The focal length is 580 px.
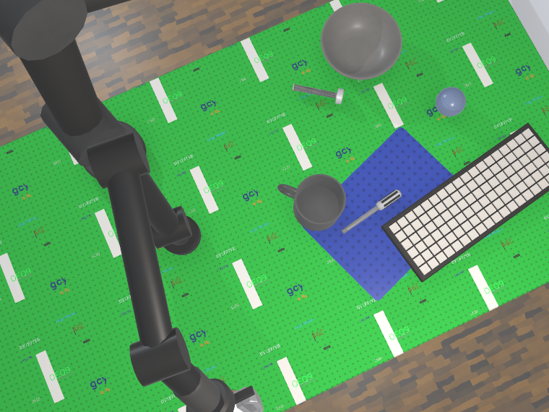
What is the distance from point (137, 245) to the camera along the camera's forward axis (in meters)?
0.73

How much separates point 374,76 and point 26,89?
3.913 feet

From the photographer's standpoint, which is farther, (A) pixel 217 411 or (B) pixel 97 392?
(B) pixel 97 392

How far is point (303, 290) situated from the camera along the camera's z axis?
3.628ft

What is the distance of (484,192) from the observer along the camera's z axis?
1.12 meters

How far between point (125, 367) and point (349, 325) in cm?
42.6

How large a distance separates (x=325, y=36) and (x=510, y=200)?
0.48 meters

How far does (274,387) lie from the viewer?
1.08 m

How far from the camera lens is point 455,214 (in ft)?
3.65

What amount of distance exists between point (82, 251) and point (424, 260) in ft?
2.14

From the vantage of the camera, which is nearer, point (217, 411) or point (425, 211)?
point (217, 411)

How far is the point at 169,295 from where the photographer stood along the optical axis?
110.5cm

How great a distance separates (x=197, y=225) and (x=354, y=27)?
1.673 feet

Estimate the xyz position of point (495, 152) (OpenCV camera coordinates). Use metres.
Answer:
(0.428, -0.103, 1.131)

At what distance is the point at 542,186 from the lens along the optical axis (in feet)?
3.67

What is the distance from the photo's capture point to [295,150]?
3.777 ft

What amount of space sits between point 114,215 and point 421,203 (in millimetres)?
616

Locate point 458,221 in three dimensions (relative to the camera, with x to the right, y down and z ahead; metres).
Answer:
(0.350, 0.030, 1.109)

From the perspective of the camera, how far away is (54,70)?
2.370 ft

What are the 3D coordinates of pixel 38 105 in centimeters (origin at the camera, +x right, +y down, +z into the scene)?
(-72.9, -31.2, 180.7)

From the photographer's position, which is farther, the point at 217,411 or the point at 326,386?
the point at 326,386
